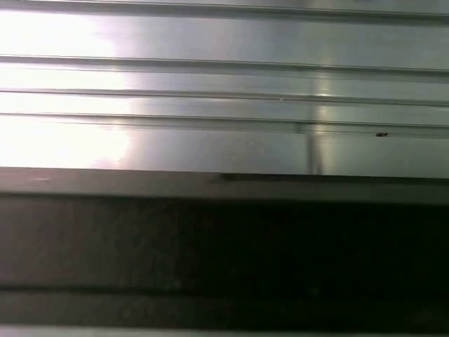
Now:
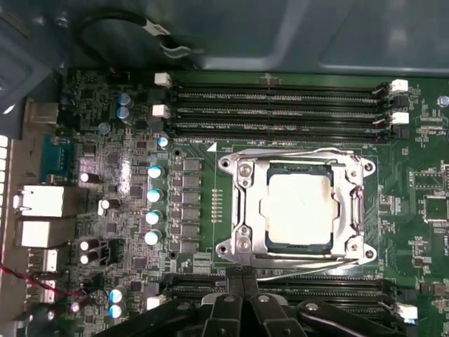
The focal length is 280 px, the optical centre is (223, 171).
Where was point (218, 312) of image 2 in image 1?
on the gripper
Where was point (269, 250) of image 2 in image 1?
out of view
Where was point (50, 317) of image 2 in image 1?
out of view
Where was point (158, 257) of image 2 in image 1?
out of view
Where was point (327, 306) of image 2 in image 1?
on the gripper
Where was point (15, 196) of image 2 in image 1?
out of view
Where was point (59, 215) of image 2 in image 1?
out of view
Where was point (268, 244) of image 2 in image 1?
out of view
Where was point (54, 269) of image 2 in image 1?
out of view
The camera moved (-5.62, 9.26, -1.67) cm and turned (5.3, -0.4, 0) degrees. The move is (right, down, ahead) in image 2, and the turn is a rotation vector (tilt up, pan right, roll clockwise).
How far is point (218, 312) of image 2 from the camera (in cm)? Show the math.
Match in image 1: it moves with the camera, so can't triangulate
Depth by eye ~ 9.8 cm
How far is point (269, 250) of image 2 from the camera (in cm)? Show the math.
Match in image 1: out of view, so can't triangulate
Depth by eye ~ 17.5 cm
